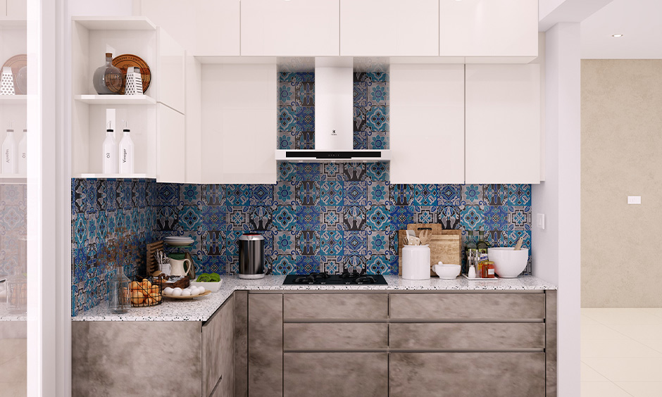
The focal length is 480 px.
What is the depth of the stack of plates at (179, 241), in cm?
325.0
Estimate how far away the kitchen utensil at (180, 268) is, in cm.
307.6
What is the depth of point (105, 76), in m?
2.326
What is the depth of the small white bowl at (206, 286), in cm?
287.3
